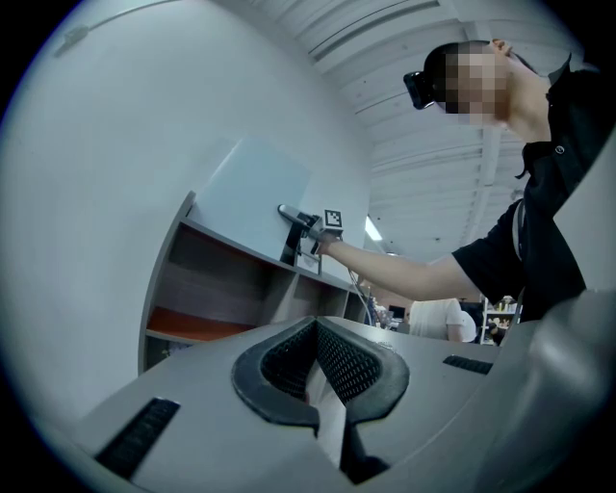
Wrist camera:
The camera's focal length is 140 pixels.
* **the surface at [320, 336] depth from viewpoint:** 97 millimeters
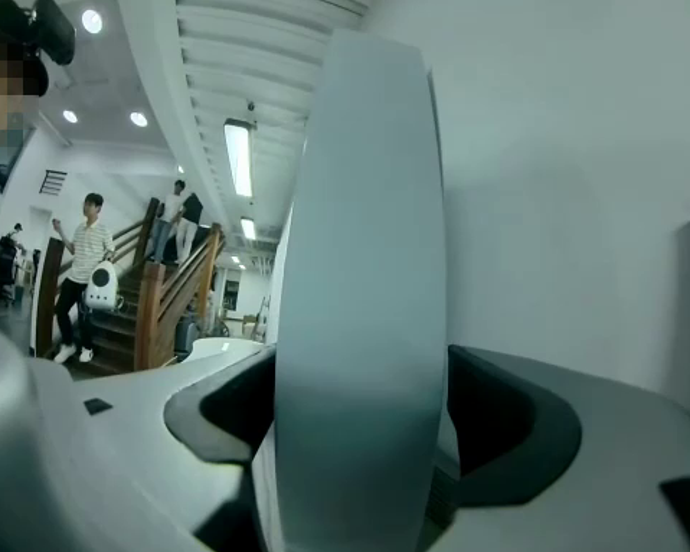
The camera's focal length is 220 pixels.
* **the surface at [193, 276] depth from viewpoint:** 3057 millimeters
